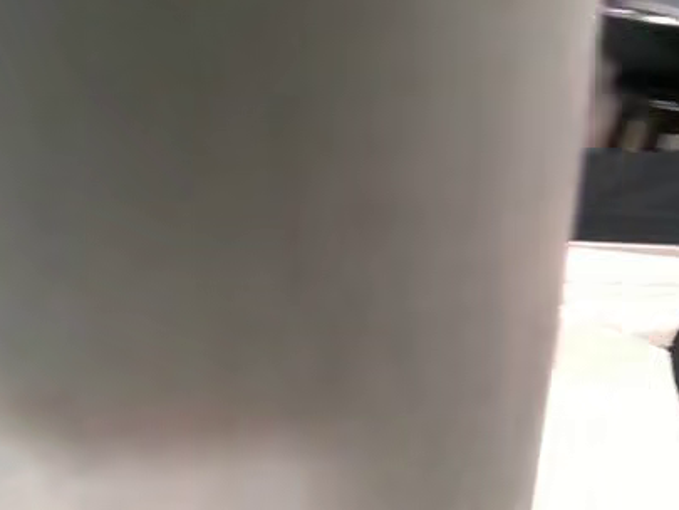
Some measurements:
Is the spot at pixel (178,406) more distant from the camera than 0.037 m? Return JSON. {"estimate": true}
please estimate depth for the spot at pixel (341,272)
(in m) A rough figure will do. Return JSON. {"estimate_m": 0.05}
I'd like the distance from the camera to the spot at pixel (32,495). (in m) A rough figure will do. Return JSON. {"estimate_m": 0.06}
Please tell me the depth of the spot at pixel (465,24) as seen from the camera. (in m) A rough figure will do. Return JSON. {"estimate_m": 0.07}
